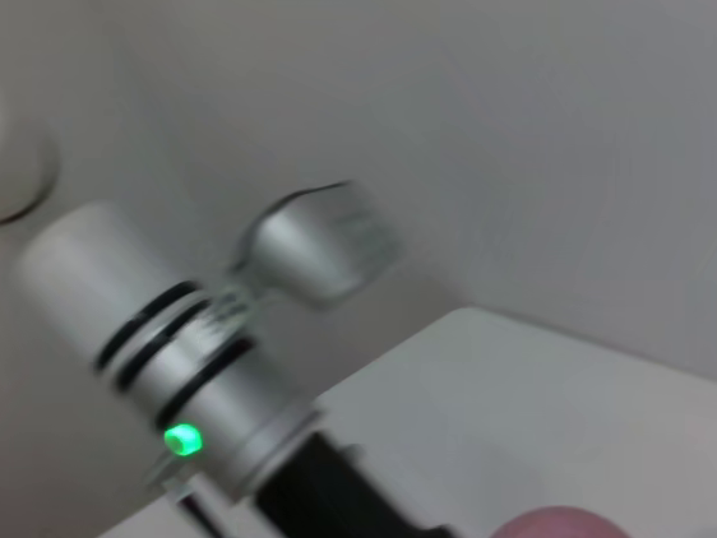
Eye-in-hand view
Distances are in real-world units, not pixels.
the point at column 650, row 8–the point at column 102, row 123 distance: 110.2 cm.
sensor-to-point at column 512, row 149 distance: 63.8 cm.
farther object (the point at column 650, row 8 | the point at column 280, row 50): The point at column 280, row 50.
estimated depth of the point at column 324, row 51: 79.3 cm.
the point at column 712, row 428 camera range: 54.7 cm.
